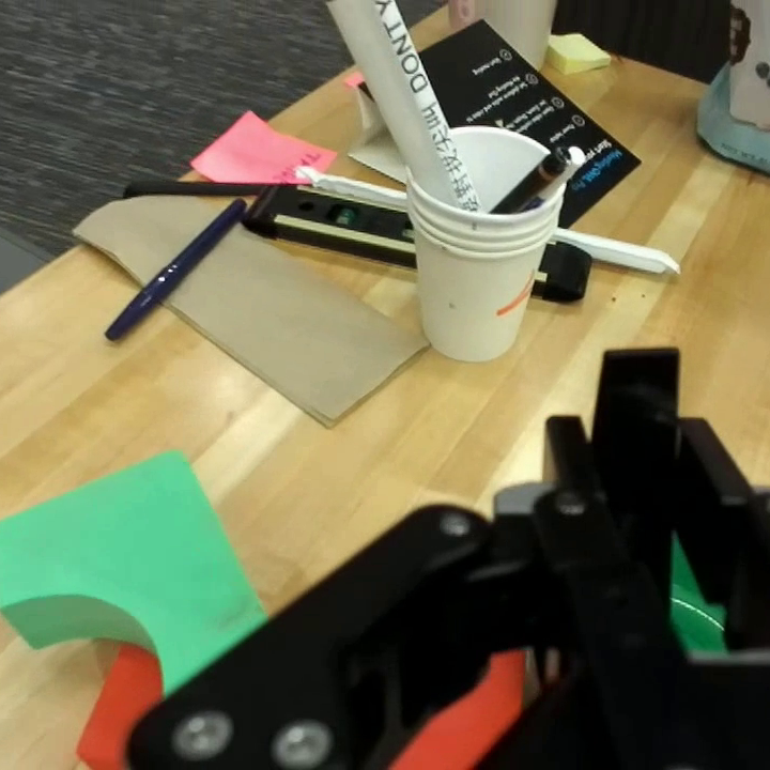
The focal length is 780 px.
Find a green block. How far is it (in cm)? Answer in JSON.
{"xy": [128, 545], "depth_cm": 28.2}
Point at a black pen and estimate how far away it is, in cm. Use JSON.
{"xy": [543, 178], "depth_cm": 34.5}
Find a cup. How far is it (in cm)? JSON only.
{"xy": [475, 299], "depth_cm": 41.6}
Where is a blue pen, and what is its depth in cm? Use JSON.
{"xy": [178, 271], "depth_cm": 48.2}
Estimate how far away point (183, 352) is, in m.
0.452
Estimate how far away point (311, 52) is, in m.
2.934
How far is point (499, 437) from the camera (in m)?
0.426
